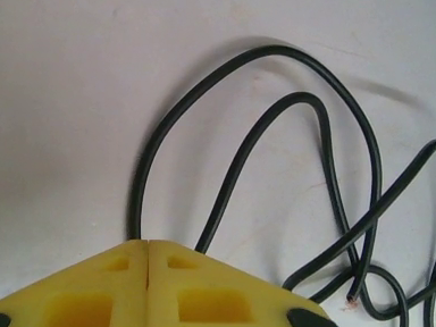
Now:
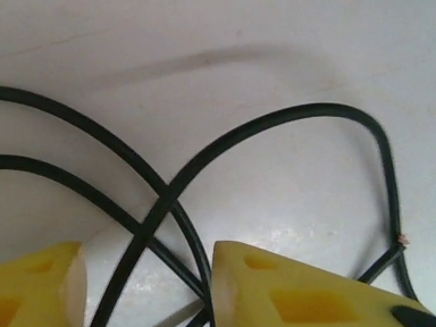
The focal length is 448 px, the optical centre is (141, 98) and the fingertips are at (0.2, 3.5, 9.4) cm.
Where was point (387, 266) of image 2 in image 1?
[419, 301]
